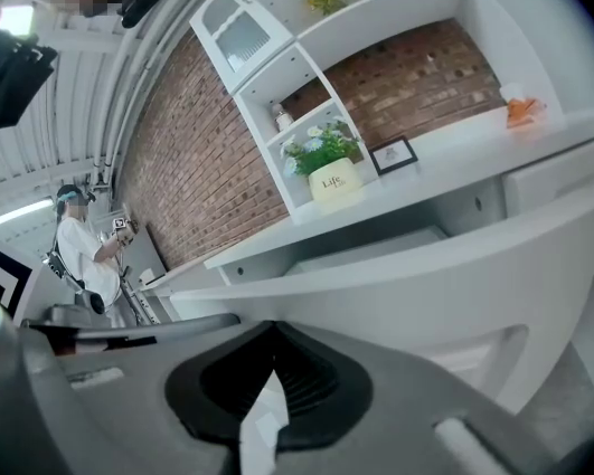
* **distance camera to the point at (141, 292):** 1.034 m
* **the point at (186, 230) to the point at (269, 205) depth separation:** 0.411 m
* **estimated 3D distance, the point at (246, 203) to the point at (123, 203):** 2.709 m
* **distance camera to the point at (188, 114):** 0.918 m
